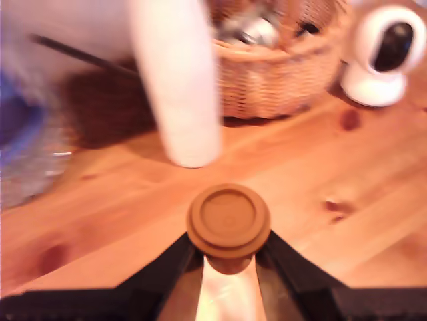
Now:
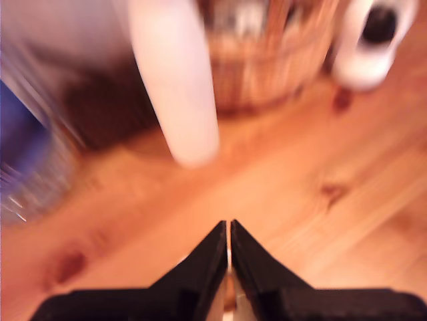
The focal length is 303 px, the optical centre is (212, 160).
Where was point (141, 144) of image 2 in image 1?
[141, 141]
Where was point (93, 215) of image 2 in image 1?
[81, 208]
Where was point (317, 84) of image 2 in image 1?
[326, 98]
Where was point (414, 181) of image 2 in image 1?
[422, 207]
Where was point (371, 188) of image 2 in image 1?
[377, 210]
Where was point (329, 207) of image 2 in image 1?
[331, 226]
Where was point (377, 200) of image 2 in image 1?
[382, 224]
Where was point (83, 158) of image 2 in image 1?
[78, 149]
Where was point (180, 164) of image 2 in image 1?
[178, 165]
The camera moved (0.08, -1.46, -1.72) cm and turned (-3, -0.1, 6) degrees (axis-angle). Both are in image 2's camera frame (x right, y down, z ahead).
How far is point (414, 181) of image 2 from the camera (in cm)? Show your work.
Match in image 1: (422, 207)
Lens distortion: small
Without the rotation = (422, 207) rotated by (3, 0.1, -6) degrees = (425, 169)
Parallax in y = 169 - 181 = -12 px
Pixels from centre = 169 - 160 = 9 px
Depth = (focal length * move down - pixels from centre * move ahead) / parallax = (303 * (-1.46) - 9 * (-1.72)) / (-12) = (-442.38 - (-15.48)) / (-12) = -426.9 / (-12) = 35.6 cm
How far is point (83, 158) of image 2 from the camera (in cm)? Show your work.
Match in image 1: (78, 149)
Lens distortion: small
Without the rotation = (78, 149) rotated by (3, 0.1, -6) degrees = (77, 147)
Parallax in y = 147 - 158 = -11 px
Pixels from centre = 147 - 160 = -13 px
Depth = (focal length * move down - pixels from centre * move ahead) / parallax = (303 * (-1.46) - (-13) * (-1.72)) / (-11) = (-442.38 - 22.36) / (-11) = -464.74 / (-11) = 42.2 cm
